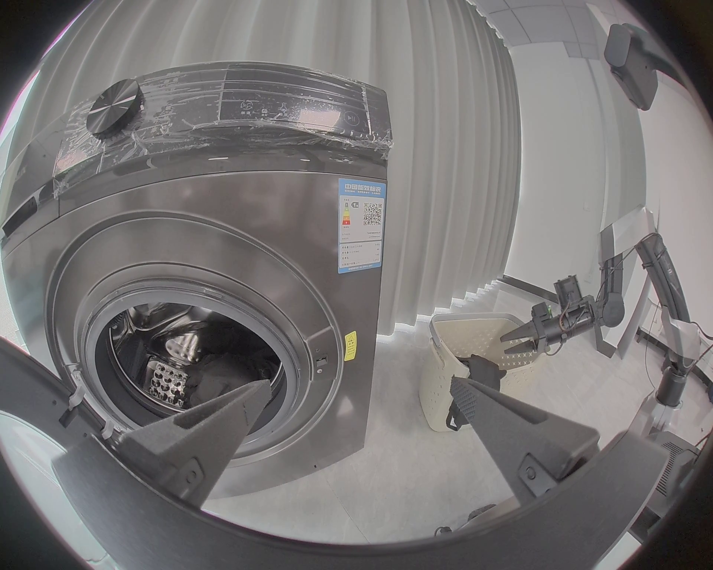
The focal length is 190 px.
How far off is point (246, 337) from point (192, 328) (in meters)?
0.15

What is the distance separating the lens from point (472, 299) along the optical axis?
1.50 metres

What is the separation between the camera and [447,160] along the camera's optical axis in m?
0.85

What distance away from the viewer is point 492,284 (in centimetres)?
186.2

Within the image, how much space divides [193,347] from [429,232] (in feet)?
3.41

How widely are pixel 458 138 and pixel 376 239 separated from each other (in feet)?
3.51

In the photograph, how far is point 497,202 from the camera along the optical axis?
1307 millimetres

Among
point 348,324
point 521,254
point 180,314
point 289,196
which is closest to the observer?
point 289,196

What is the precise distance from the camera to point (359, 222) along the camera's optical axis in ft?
0.72

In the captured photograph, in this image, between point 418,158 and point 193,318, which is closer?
point 193,318

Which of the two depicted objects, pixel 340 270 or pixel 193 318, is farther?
pixel 193 318

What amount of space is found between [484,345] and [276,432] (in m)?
0.77

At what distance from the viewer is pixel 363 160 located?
19.2cm

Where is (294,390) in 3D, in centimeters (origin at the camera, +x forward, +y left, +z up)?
(26.6, 9.4, -16.2)

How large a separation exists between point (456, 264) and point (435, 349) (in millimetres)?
842

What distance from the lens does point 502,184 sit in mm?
1259

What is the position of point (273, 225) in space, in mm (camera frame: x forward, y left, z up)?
(174, 80, 57)

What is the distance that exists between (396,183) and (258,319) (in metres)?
0.76

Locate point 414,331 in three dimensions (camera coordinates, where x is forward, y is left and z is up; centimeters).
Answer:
(111.2, -34.9, -27.9)

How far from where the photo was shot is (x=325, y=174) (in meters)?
0.18

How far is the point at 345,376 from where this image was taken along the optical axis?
30.6 centimetres

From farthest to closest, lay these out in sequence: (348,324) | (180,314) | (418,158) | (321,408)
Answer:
1. (418,158)
2. (180,314)
3. (321,408)
4. (348,324)

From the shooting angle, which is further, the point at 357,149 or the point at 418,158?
the point at 418,158
